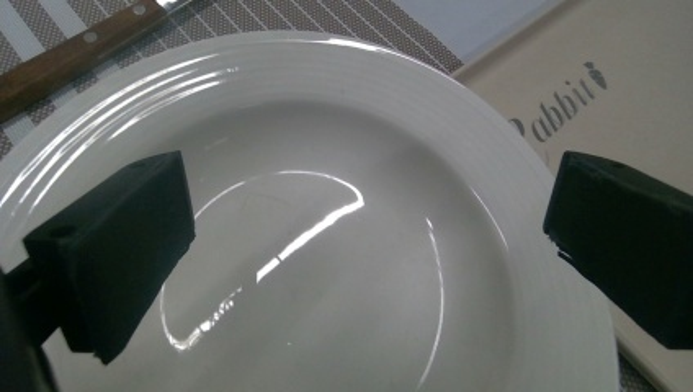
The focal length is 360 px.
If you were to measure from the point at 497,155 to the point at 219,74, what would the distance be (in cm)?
11.8

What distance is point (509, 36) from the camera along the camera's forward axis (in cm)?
20.4

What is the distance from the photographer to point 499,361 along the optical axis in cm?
12.4

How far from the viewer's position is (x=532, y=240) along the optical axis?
134 millimetres

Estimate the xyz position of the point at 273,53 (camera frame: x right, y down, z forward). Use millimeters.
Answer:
(-31, -61, 150)

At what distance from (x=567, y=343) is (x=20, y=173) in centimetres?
19.3

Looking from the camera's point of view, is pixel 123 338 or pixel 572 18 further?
pixel 572 18

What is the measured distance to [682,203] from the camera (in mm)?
61

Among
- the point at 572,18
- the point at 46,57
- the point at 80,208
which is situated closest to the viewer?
the point at 80,208

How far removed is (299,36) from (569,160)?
0.118 metres

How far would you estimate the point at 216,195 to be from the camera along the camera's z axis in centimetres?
14.8

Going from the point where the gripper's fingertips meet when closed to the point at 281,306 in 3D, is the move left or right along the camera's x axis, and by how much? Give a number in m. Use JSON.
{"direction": "left", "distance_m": 0.030}

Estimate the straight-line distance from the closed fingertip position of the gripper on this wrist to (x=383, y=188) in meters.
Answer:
0.051

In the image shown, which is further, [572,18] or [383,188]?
[572,18]

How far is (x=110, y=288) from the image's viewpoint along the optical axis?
6.0 cm

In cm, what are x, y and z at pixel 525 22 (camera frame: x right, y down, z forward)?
(11.1, -10.8, 21.8)

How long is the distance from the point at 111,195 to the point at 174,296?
0.081 metres

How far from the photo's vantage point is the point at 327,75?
0.498ft

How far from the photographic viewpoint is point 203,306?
0.438 feet

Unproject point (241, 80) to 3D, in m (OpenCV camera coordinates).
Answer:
(-0.044, -0.048, 0.146)

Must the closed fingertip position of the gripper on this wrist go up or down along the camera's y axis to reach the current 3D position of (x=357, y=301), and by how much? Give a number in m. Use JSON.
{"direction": "down", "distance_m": 0.046}

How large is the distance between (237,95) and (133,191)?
0.090 meters

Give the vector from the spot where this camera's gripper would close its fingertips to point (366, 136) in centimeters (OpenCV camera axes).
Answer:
(0.4, -2.2, 4.7)

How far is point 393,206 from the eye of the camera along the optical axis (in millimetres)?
155

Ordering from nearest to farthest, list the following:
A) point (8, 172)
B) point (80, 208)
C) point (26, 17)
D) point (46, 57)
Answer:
1. point (80, 208)
2. point (8, 172)
3. point (46, 57)
4. point (26, 17)

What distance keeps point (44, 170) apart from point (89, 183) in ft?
0.044

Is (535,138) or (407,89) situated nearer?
(407,89)
